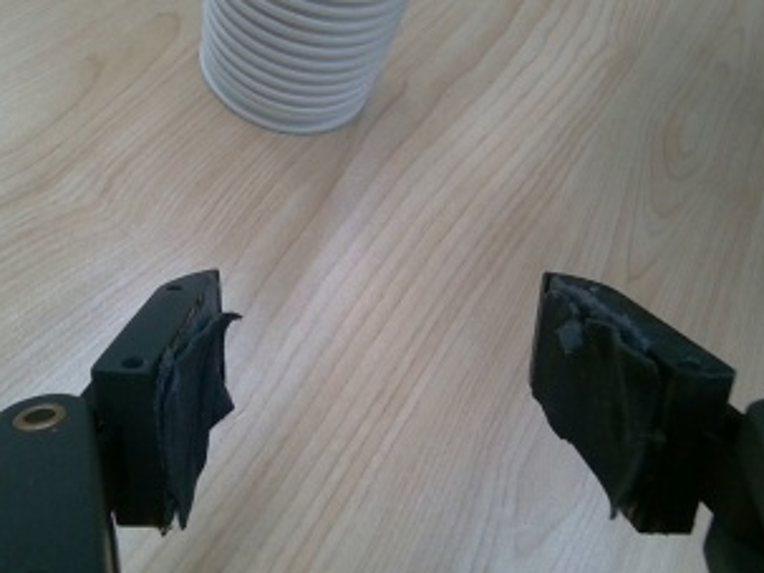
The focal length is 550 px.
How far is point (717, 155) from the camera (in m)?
0.285
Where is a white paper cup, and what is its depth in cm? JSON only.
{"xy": [293, 54], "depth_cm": 18.6}
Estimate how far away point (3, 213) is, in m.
0.174
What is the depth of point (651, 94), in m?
0.294
